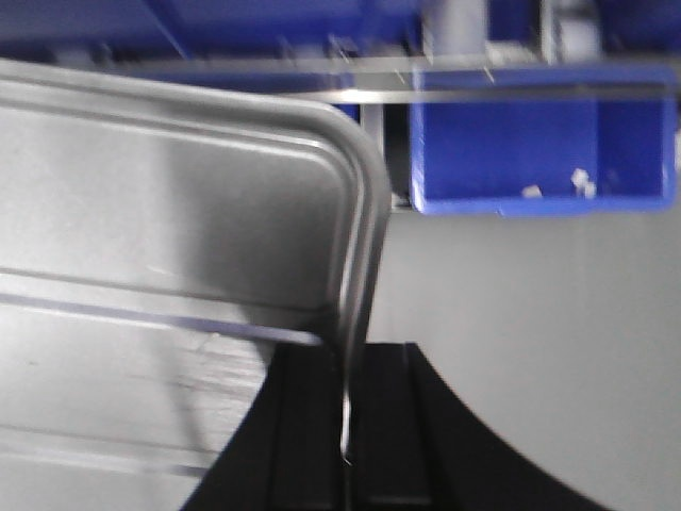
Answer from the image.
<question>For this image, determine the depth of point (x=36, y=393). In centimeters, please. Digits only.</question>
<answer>14.0</answer>
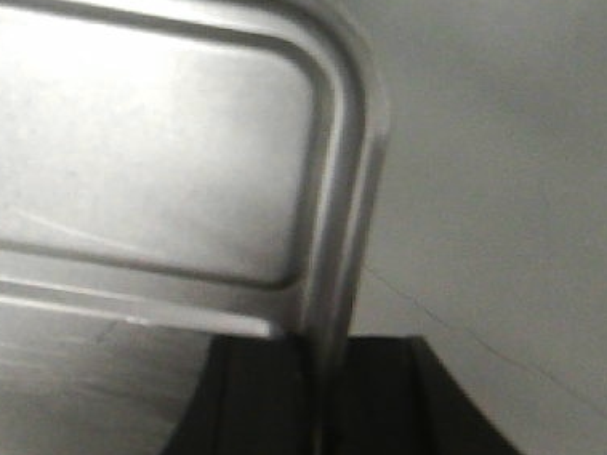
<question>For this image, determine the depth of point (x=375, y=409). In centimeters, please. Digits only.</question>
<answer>9.8</answer>
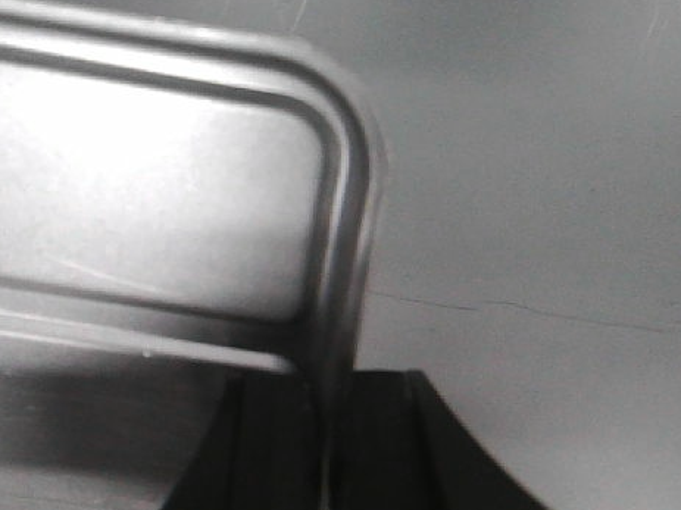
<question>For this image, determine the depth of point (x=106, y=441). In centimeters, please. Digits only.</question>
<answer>13.2</answer>
